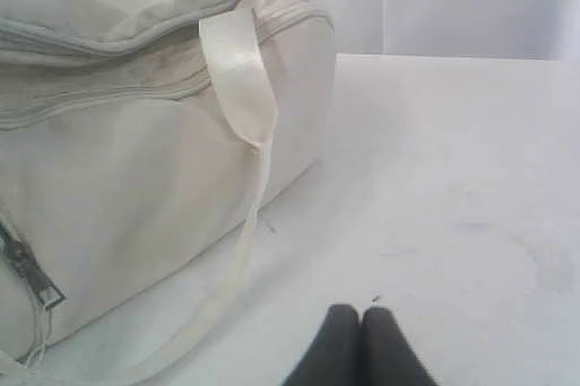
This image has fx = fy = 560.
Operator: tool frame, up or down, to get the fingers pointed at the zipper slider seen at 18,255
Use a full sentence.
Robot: To aim directly at the zipper slider seen at 18,255, the end effector must shift, in its own frame, down.
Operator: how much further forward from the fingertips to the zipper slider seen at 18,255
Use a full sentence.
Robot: The gripper's remaining advance to be level with the zipper slider seen at 18,255 is 14.0 cm.
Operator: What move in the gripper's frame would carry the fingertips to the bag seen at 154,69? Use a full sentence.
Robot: Measured from the fingertips in the tool frame, the bag seen at 154,69 lies 11.0 cm to the left, 3.2 cm up and 21.2 cm forward.
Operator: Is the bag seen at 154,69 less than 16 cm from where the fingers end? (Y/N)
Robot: N.
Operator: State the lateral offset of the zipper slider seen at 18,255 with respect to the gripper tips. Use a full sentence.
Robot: The lateral shift required before the jaws line up with the zipper slider seen at 18,255 is 15.9 cm to the left.
